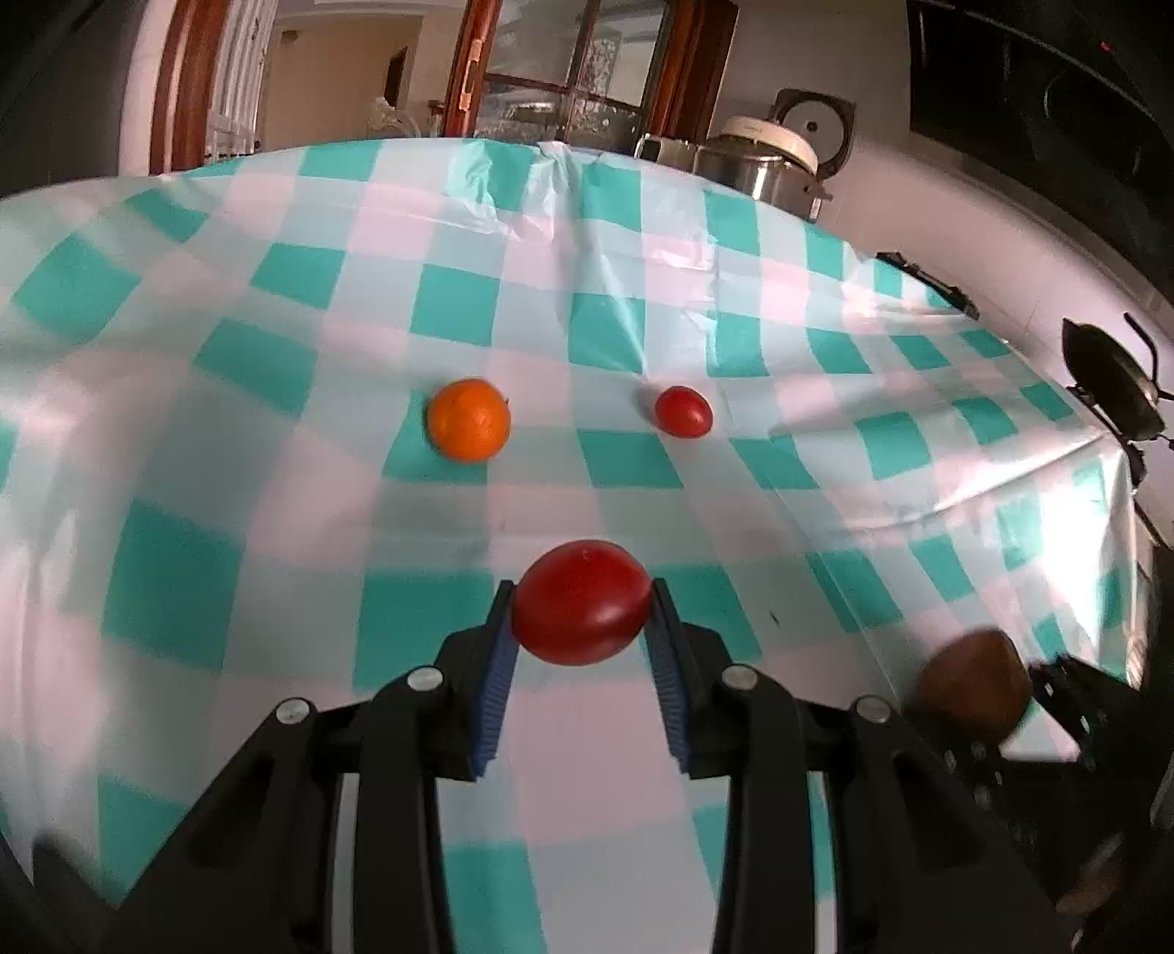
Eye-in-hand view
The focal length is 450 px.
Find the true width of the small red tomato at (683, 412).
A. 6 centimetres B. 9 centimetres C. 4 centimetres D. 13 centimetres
C
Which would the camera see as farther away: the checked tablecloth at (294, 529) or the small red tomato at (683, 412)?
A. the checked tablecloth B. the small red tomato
B
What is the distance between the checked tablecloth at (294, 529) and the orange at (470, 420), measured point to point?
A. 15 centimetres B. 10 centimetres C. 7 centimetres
B
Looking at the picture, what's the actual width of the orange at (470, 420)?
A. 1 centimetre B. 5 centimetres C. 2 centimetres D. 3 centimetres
B
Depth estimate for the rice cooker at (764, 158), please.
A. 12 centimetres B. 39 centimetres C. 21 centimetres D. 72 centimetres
D
